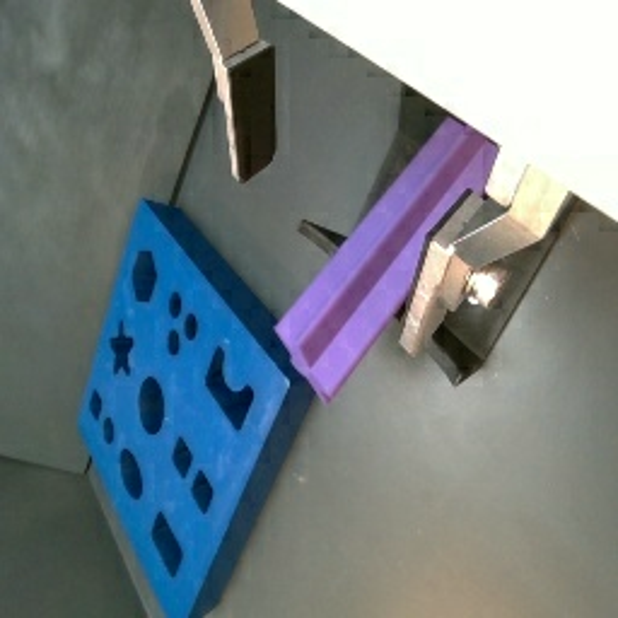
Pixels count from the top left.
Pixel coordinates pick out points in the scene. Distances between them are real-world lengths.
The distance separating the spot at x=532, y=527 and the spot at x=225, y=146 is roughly 14 in.
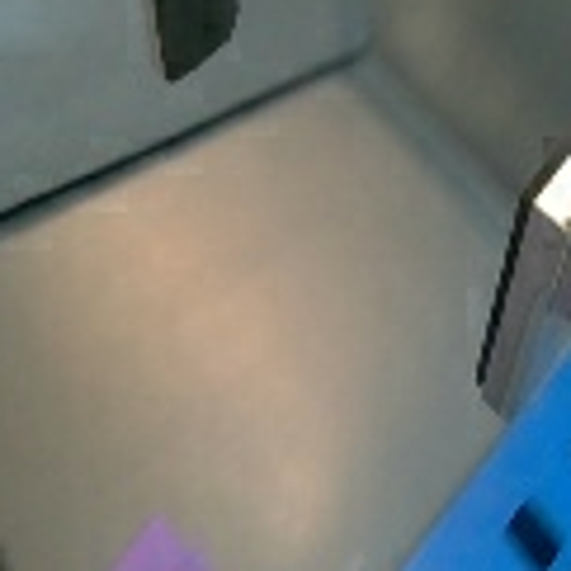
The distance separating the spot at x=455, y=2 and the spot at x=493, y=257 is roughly 6 in.
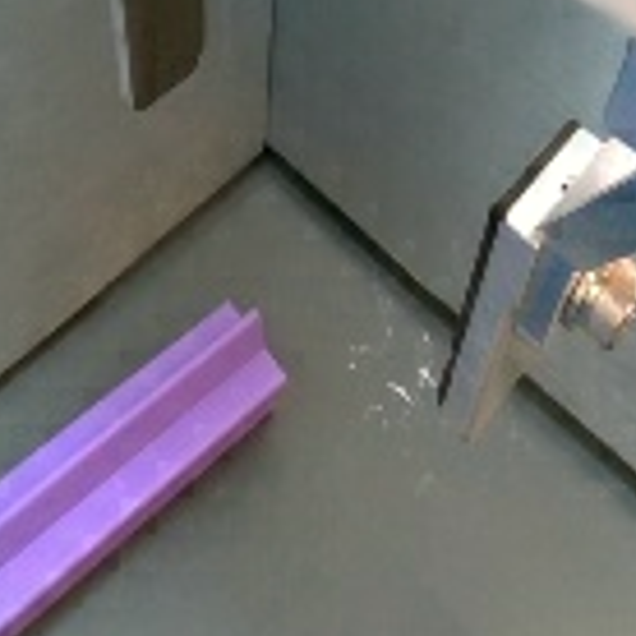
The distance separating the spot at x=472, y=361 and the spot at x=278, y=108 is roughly 12 in.
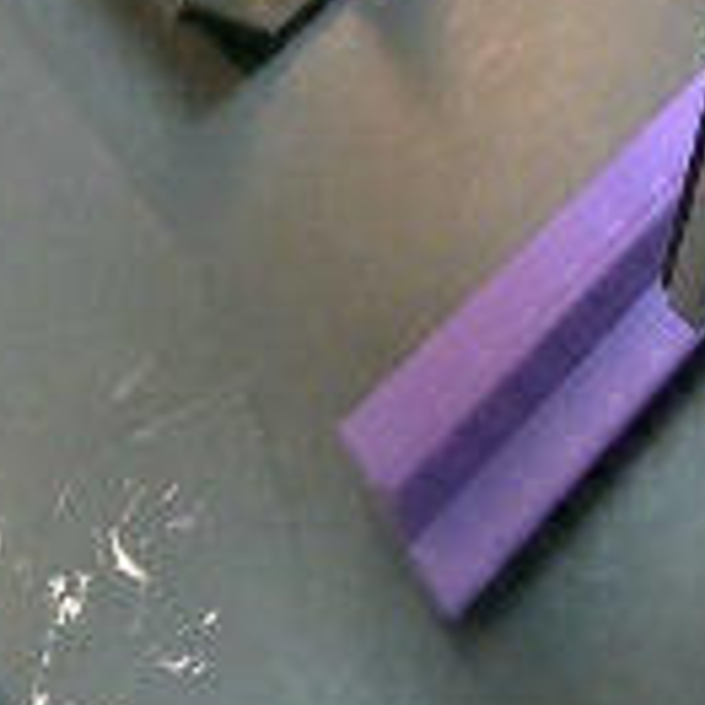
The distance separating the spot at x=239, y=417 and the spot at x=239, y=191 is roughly 2 in.
